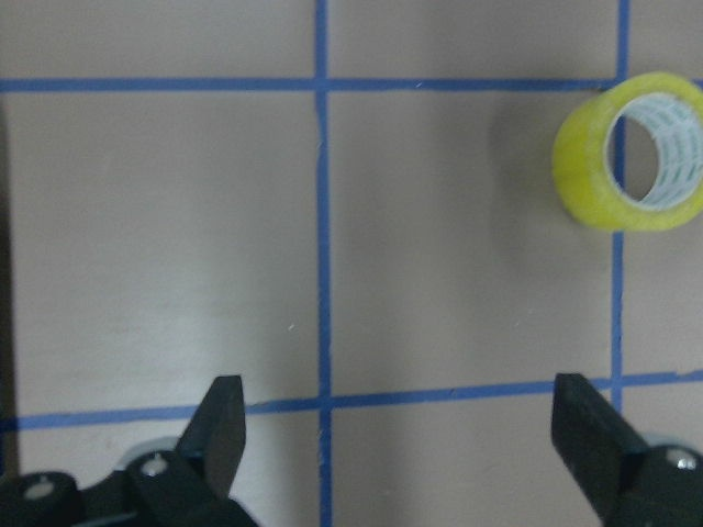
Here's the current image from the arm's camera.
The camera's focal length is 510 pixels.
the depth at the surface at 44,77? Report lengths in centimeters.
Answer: 35.8 cm
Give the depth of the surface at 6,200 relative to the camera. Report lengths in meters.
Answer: 0.352 m
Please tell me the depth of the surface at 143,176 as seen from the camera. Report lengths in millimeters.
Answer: 365 mm
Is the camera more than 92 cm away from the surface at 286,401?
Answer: no
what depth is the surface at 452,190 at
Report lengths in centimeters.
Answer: 38.9 cm
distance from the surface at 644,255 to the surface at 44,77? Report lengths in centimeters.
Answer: 47.2 cm
